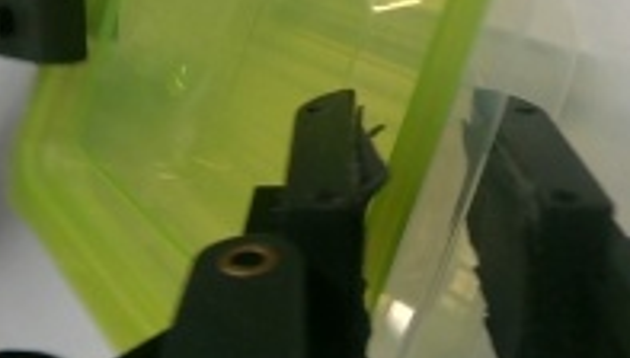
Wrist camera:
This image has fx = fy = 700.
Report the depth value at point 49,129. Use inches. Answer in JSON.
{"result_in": 8}
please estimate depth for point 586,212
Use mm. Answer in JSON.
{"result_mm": 70}
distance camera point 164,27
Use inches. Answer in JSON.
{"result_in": 8}
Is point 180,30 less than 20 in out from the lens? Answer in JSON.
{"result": true}
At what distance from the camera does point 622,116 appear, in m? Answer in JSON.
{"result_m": 0.14}
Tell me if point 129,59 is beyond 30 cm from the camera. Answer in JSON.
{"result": false}
